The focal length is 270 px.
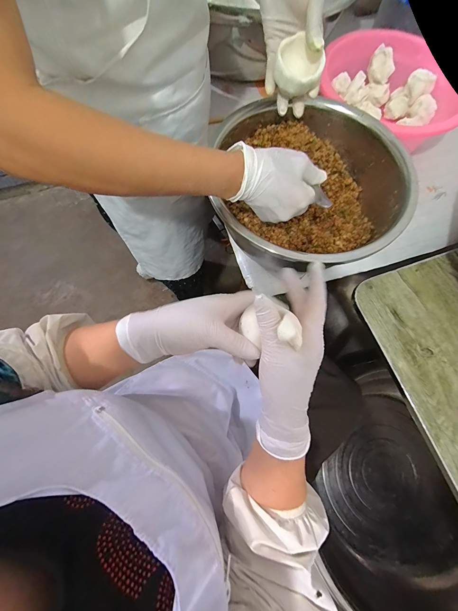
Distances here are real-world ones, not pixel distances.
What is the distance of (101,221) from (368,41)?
1.142 m

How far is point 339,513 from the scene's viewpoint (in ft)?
3.071

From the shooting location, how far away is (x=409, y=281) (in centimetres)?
48.4

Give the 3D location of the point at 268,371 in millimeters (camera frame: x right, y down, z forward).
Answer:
(36, 59, 240)

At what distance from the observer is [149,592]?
0.167 metres

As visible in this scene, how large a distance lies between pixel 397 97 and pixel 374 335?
51.1 cm

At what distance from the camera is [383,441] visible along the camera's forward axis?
99.9cm

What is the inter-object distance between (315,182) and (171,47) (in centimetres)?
25.0

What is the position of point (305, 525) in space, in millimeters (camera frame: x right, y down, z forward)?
(71, 206, 248)

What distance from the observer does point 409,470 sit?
95.1 cm

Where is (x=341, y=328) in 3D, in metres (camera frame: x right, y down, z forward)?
(0.486, 0.098, 1.148)

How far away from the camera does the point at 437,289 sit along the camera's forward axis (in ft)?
1.568

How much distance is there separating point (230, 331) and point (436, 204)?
51.2cm

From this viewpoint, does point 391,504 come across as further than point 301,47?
Yes

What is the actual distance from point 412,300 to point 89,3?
582 mm

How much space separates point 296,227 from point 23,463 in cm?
41.9

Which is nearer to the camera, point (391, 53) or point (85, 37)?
point (85, 37)

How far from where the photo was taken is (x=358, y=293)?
47.8cm

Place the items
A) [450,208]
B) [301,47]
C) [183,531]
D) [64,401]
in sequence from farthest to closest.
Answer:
[450,208] > [301,47] > [64,401] > [183,531]

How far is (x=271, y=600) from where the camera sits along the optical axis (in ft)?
0.745

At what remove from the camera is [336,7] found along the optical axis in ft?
1.539

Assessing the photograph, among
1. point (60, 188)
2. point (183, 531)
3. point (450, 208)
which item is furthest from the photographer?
point (60, 188)

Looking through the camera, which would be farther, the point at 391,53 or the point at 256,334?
the point at 391,53
